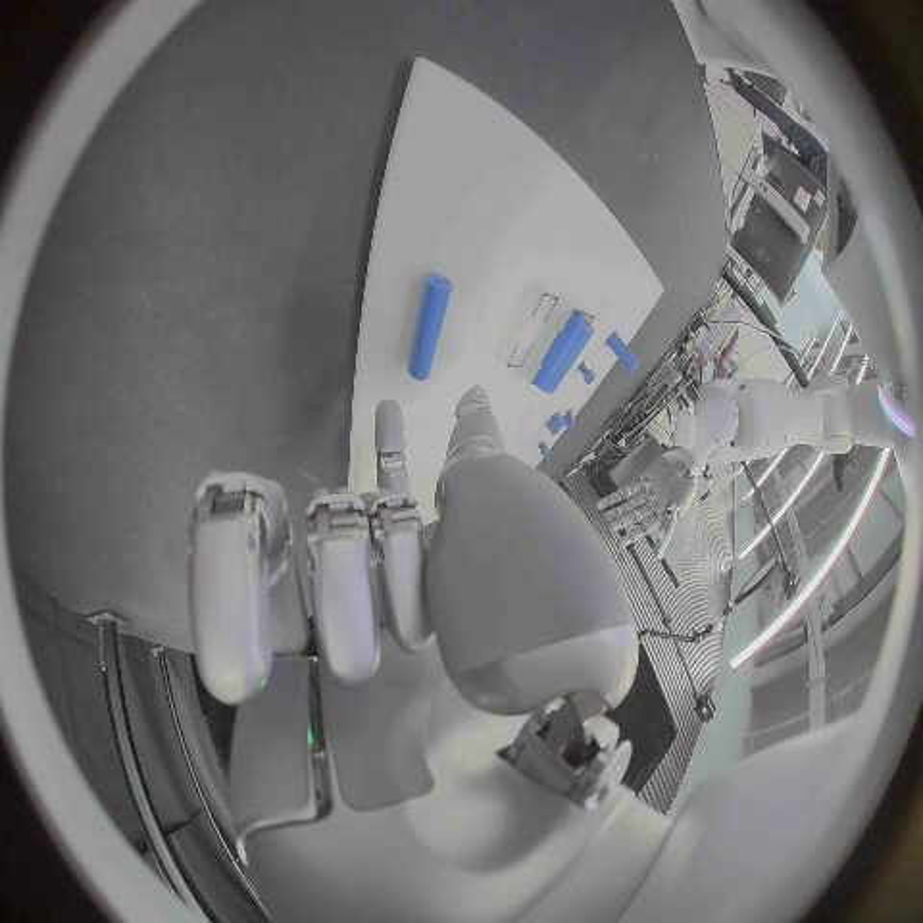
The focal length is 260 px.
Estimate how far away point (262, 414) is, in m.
0.132
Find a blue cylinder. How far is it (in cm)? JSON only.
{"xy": [437, 289], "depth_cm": 11.9}
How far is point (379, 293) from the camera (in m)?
0.119
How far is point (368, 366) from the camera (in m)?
0.147
